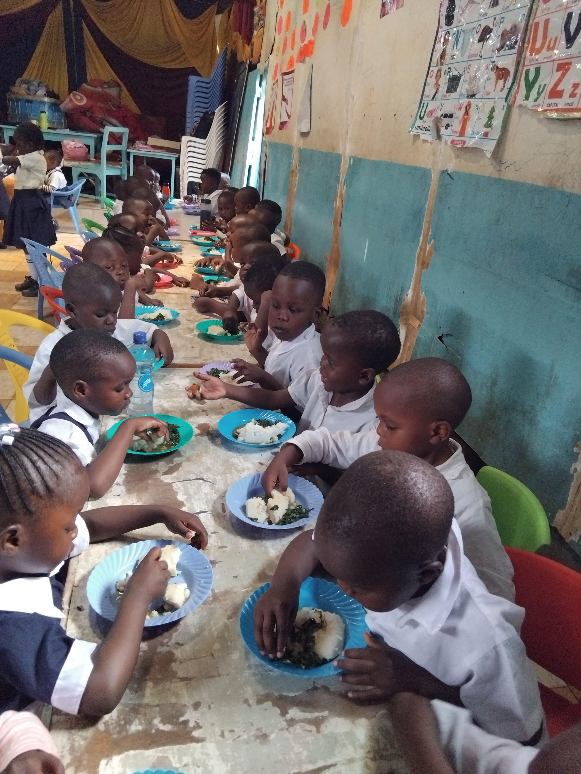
What's the depth to the blue plastic plate at pixel 311,599?

104.9 centimetres

From where this photo was taken, how far away is the white school uniform shirt at pixel 461,490?

115.5 centimetres

What's the range from the camera to the child leaning on table at pixel 410,600?

90.2 centimetres

Depth estimate for pixel 300,661, please.

92.5 centimetres

In the actual world, the blue plastic plate at pixel 311,599 is how far from the teal plastic plate at pixel 167,419?

66.7 centimetres

Depth reading at the teal plastic plate at pixel 167,419?

155.4 centimetres

